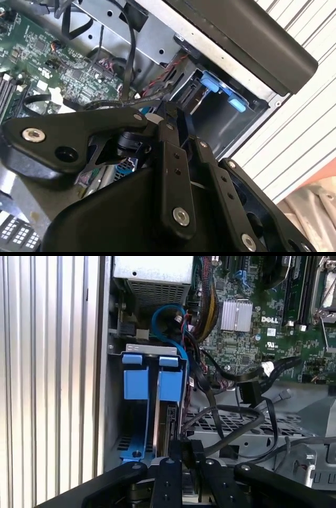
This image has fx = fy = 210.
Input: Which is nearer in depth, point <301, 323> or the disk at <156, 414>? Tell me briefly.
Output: Of point <301, 323> and the disk at <156, 414>, the shallower in depth is the disk at <156, 414>.
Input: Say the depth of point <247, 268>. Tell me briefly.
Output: The camera sees point <247, 268> at a depth of 30.0 centimetres.
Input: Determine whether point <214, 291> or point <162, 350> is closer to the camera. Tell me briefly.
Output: Between point <214, 291> and point <162, 350>, the one closer to the camera is point <162, 350>.
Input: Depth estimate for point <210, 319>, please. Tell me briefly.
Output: The distance from the camera to point <210, 319> is 23.6 centimetres.
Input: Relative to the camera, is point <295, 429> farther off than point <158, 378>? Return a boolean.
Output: True
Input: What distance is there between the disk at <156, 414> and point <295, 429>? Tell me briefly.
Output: The vector from the disk at <156, 414> to point <295, 429> has a length of 20.8 centimetres.
